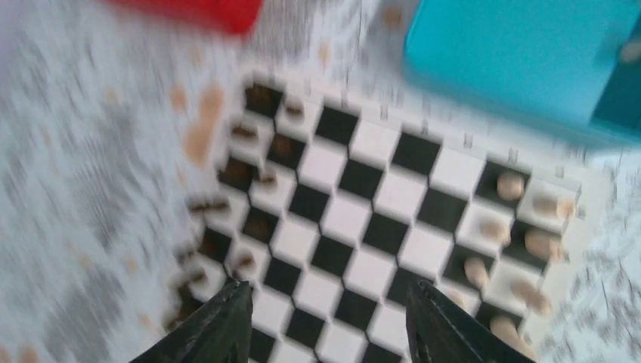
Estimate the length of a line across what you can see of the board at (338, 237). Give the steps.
Physical span ≈ 31.4 cm
Endpoints: (215, 198), (557, 306)
Span in pixels = sqrt((557 - 215)^2 + (306 - 198)^2) = 359 px
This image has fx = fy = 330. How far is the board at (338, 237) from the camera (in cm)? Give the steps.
Depth = focal length * physical span / span in pixels = 330 * 31.4 / 359 = 28.9 cm
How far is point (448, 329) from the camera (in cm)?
6.3
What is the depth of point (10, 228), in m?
0.38
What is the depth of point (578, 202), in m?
0.26
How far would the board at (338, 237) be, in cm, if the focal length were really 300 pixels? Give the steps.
Depth = focal length * physical span / span in pixels = 300 * 31.4 / 359 = 26.2 cm
